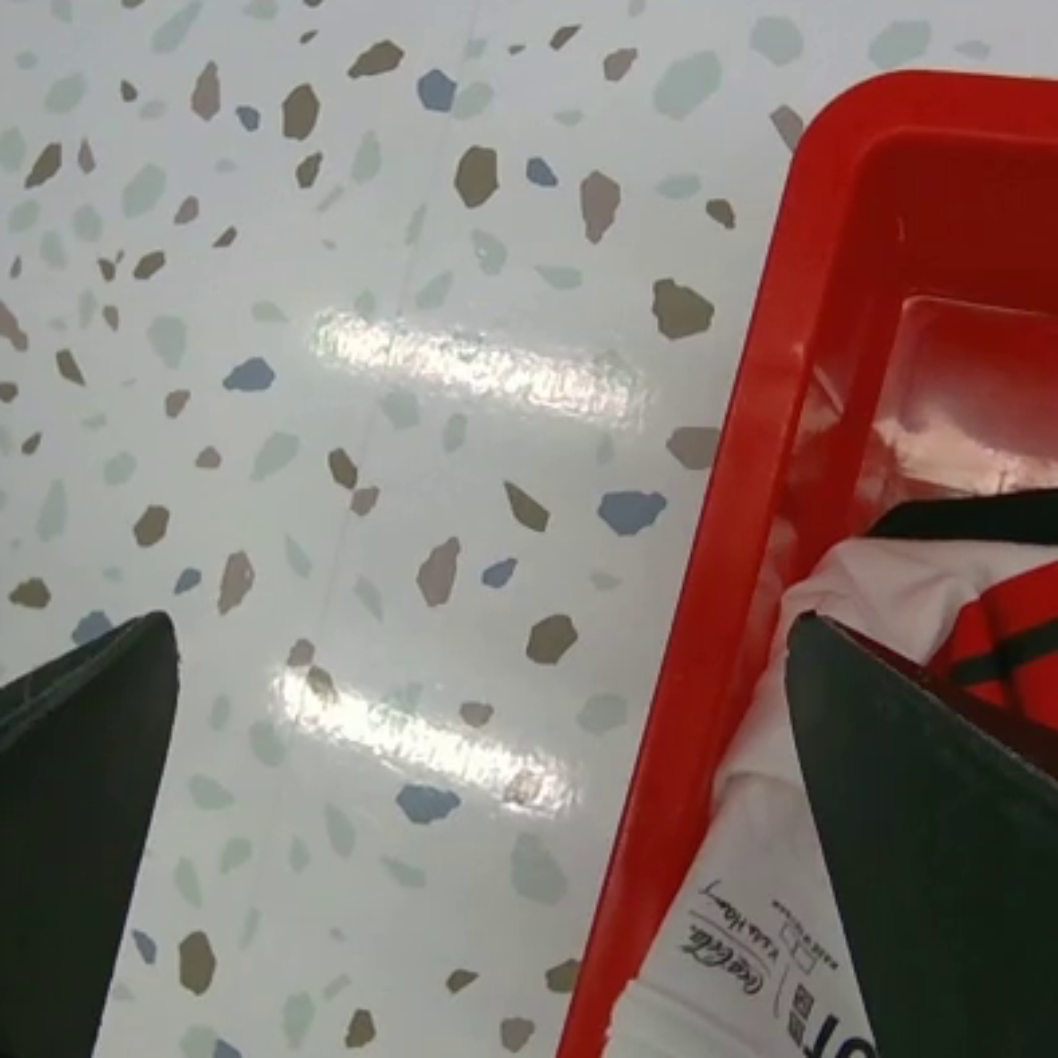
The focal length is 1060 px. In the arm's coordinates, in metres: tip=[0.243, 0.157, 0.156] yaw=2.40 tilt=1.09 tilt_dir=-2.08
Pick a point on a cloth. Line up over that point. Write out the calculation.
Cloth: pixel (745, 1029)
Going straight down, the gripper lands at: (702, 664)
Gap right in the picture: about 0.025 m
Gap up in the picture: about -0.064 m
Picture right, in the arm's axes = (cos(yaw), sin(yaw)) = (cos(2.40), sin(2.40)) = (-0.737, 0.675)
Picture up, in the arm's axes = (-sin(yaw), cos(yaw)) = (-0.675, -0.737)
Move = gap right * picture right + gap up * picture up = 0.025 * (-0.737, 0.675) + (-0.064) * (-0.675, -0.737) = (0.025, 0.064) m
New position = tip + move = (0.243, 0.157) + (0.025, 0.064) = (0.268, 0.221) m
Distance to move = sqrt(0.025^2 + 0.064^2) = 0.069 m
Lined up before moving (within 0.02 m)? 0.069 >= 0.02, so no
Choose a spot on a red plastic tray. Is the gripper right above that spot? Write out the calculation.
Red plastic tray: pixel (1032, 283)
Going straight down, the gripper lands at: (702, 664)
Gap right in the picture: about 0.083 m
Gap up in the picture: about 0.084 m
Picture right, in the arm's axes = (cos(yaw), sin(yaw)) = (cos(2.40), sin(2.40)) = (-0.737, 0.675)
Picture up, in the arm's axes = (-sin(yaw), cos(yaw)) = (-0.675, -0.737)
Move = gap right * picture right + gap up * picture up = 0.083 * (-0.737, 0.675) + 0.084 * (-0.675, -0.737) = (-0.118, -0.006) m
New position = tip + move = (0.243, 0.157) + (-0.118, -0.006) = (0.125, 0.151) m
Distance to move = sqrt((-0.118)^2 + (-0.006)^2) = 0.118 m
Lined up (within 0.02 m)? 0.118 >= 0.02, so no
